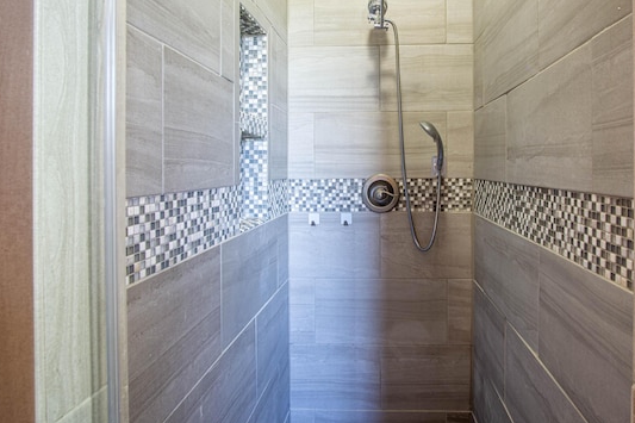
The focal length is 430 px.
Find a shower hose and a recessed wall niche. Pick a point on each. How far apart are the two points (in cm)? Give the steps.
Shower hose: at (404, 165), depth ≈ 184.1 cm
Recessed wall niche: at (253, 123), depth ≈ 155.6 cm
Difference in the image plane ≈ 58.2 cm
Depth difference = 184.1 − 155.6 = 28.5 cm
Distance = √(difference in the image plane² + depth difference²) = √(58.2² + 28.5²) = 64.8 cm
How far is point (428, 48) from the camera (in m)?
1.885
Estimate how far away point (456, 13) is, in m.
1.877
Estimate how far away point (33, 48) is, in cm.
72.1
